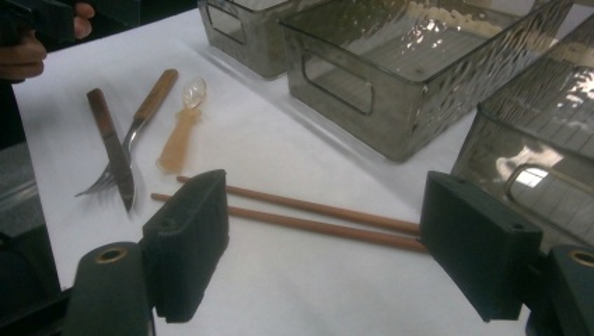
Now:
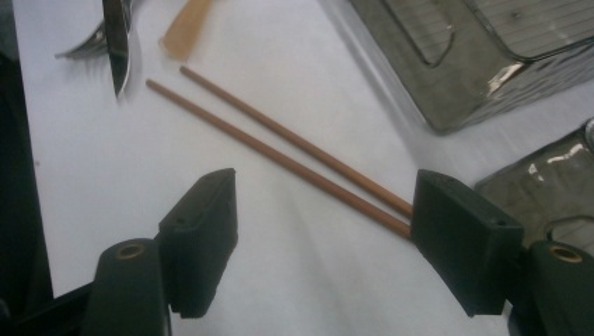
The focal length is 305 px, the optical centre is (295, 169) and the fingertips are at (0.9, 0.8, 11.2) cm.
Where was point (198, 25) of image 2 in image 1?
[184, 144]
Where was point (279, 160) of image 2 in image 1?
[275, 220]
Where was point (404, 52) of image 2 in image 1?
[349, 115]
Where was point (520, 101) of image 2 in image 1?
[448, 118]
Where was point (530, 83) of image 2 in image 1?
[443, 101]
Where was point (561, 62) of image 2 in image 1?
[452, 80]
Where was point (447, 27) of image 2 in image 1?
[367, 85]
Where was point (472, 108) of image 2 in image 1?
[411, 131]
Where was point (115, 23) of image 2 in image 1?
[119, 160]
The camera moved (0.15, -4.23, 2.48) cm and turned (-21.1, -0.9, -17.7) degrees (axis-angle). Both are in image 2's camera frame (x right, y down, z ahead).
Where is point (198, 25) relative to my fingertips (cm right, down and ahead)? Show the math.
Same point in image 1: (184, 144)
Lens distortion: small
Corrected for the turn = (184, 144) rotated by (21.1, 0.9, 17.7) degrees = (209, -14)
Shift in y = -14 - 25 = -39 px
Pixels from centre = -14 - 169 = -183 px
Depth = (focal length * move down - pixels from centre * move ahead) / shift = (305 * (-4.23) - (-183) * 2.48) / (-39) = (-1290.15 - (-453.84)) / (-39) = -836.31 / (-39) = 21.4 cm
Right of the camera = (x - centre x) * depth / focal length = (198 - 295) * 21.4 / 305 = -6.8 cm
Down from the camera = (y - centre y) * depth / focal length = (25 - 169) * 21.4 / 305 = -10.1 cm
Offset = (right, down, depth) - fingertips = (-6.8, -10.1, 21.4) - (0.9, 0.8, 11.2) = (-7.7, -10.9, 10.2) cm
Between the fingers? no
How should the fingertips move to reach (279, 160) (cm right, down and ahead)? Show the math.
Same point in image 1: (275, 220)
Lens distortion: small
Corrected for the turn = (275, 220) rotated by (21.1, 0.9, 17.7) degrees = (282, 100)
Shift in y = 100 - 160 = -60 px
Pixels from centre = 100 - 169 = -69 px
Depth = (focal length * move down - pixels from centre * move ahead) / shift = (305 * (-4.23) - (-69) * 2.48) / (-60) = (-1290.15 - (-171.12)) / (-60) = -1119.03 / (-60) = 18.7 cm
Right of the camera = (x - centre x) * depth / focal length = (279 - 295) * 18.7 / 305 = -1.0 cm
Down from the camera = (y - centre y) * depth / focal length = (160 - 169) * 18.7 / 305 = -0.6 cm
Offset = (right, down, depth) - fingertips = (-1.0, -0.6, 18.7) - (0.9, 0.8, 11.2) = (-1.9, -1.4, 7.5) cm
Between the fingers? no
